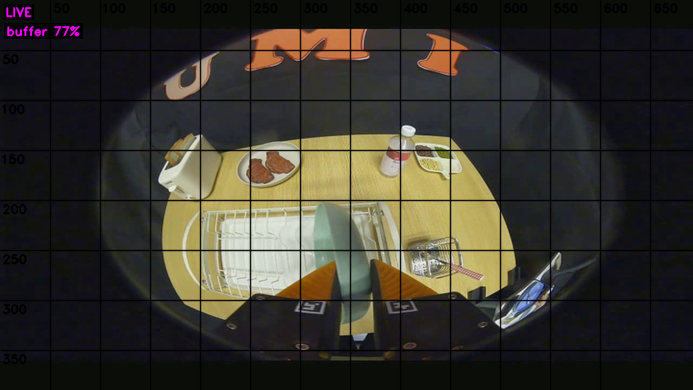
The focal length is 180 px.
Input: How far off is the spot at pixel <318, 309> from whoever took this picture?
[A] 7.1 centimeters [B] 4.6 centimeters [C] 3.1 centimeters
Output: A
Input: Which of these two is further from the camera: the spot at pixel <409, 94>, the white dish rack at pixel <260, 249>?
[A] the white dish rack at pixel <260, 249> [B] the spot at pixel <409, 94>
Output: B
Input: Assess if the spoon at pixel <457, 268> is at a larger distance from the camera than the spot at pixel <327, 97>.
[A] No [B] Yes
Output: A
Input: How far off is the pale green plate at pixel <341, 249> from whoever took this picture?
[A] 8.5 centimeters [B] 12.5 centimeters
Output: B
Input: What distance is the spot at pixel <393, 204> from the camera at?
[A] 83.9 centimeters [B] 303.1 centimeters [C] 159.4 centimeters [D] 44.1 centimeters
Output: D
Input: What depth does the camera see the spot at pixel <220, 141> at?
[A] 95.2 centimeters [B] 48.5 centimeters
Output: B
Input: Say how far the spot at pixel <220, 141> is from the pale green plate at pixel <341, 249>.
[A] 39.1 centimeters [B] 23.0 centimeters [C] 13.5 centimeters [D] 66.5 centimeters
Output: D
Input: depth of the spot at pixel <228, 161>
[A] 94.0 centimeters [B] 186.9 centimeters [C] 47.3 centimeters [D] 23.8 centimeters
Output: C
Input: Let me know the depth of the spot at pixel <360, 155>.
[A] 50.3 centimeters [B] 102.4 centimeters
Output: A
